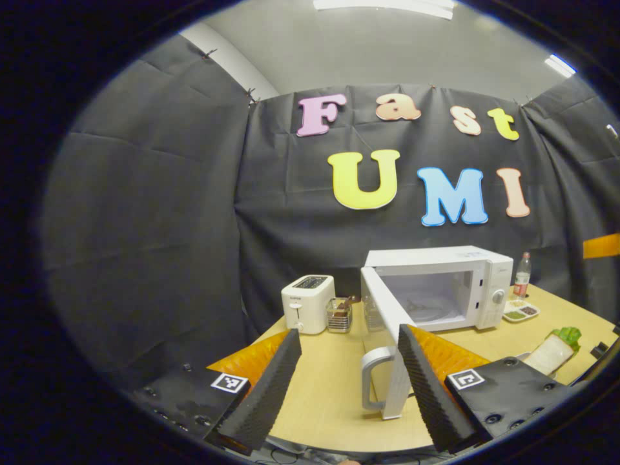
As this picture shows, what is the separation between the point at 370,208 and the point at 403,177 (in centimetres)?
24.3

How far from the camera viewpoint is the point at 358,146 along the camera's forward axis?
3.104 feet

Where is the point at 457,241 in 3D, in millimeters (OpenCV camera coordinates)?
(691, 48, 794)

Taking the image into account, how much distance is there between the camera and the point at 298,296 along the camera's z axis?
604 mm

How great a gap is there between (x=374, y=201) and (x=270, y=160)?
592mm

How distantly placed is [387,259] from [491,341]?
1.509 ft

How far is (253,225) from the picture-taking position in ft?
3.42

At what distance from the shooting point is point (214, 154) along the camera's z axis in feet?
2.89

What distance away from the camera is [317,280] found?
738mm

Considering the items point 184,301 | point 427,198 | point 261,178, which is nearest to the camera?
point 184,301

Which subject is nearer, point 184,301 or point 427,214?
point 184,301

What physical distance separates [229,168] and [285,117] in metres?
0.48

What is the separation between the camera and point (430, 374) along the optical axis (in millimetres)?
63

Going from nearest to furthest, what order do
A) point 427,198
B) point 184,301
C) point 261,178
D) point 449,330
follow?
point 449,330, point 184,301, point 427,198, point 261,178

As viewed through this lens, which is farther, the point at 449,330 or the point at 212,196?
the point at 212,196

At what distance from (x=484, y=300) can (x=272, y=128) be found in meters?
1.35

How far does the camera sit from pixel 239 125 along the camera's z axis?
103.8 cm

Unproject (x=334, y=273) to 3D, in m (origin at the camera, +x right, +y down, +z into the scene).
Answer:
(0.111, 0.220, 0.951)

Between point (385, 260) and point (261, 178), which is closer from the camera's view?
point (385, 260)

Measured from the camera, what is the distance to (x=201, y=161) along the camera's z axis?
80.8 cm

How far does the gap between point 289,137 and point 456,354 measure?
3.957 ft

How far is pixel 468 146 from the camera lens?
0.76 meters

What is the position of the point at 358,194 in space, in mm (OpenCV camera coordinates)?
(220, -201, 926)
